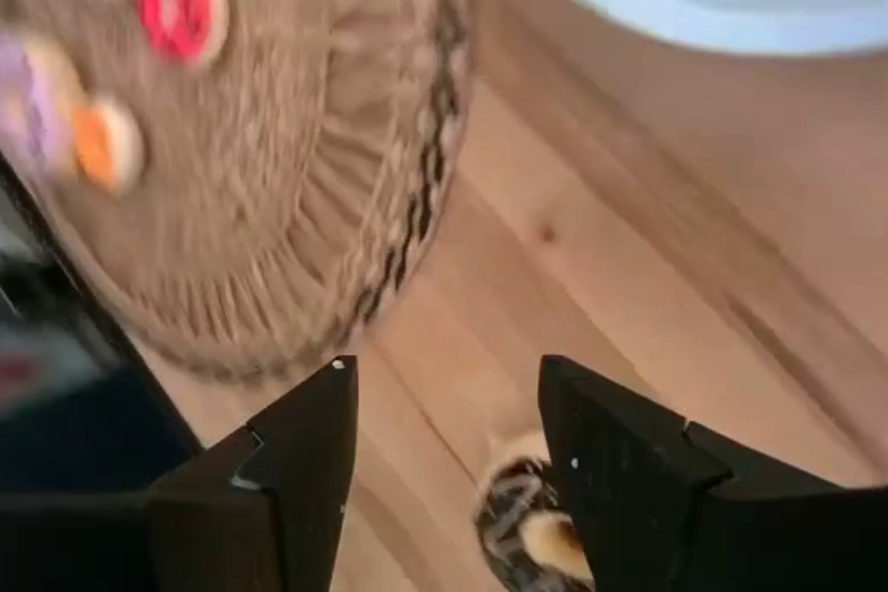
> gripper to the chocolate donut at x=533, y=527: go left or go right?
Right.
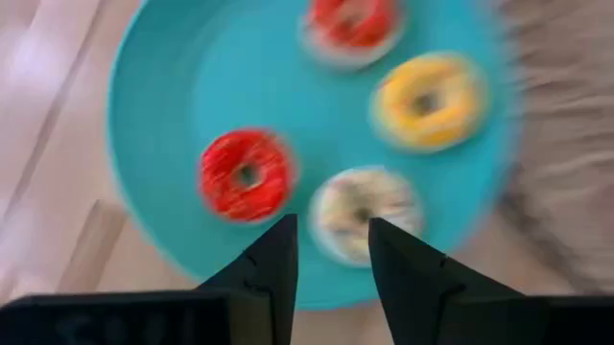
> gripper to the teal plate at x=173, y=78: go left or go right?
Left.
